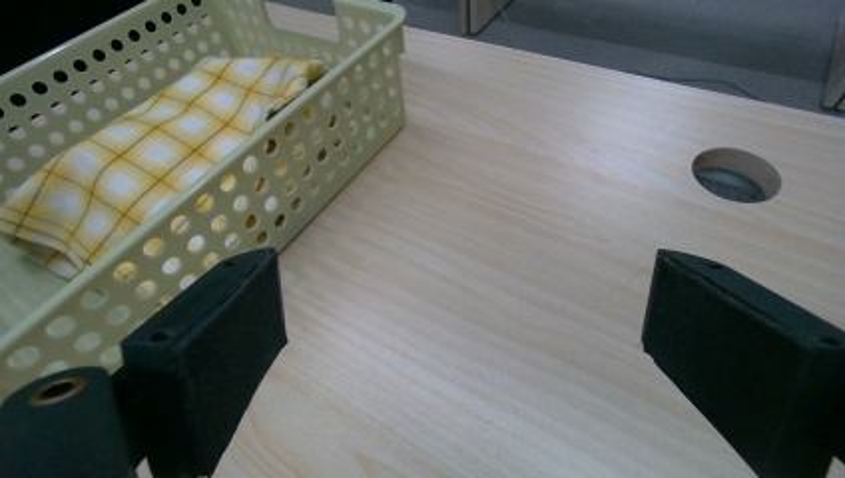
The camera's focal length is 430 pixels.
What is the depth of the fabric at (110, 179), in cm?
28.9
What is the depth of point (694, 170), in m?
0.29
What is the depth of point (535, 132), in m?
0.32
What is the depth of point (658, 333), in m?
0.09
